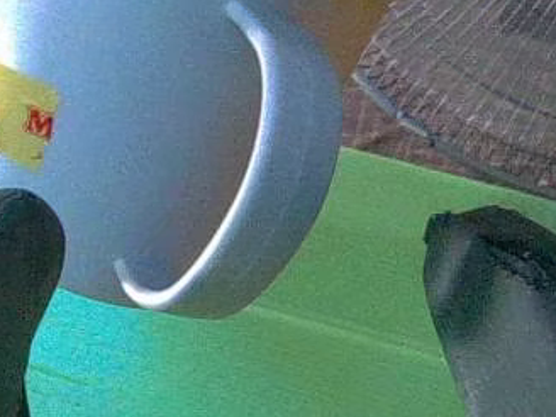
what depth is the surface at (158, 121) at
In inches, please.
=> 5.1 in
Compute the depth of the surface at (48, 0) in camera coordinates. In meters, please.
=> 0.128 m
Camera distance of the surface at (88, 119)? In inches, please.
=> 5.1 in
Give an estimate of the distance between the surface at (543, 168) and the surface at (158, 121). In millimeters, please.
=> 370 mm
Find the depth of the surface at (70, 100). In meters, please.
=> 0.130 m
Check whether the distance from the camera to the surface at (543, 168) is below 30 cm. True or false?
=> False
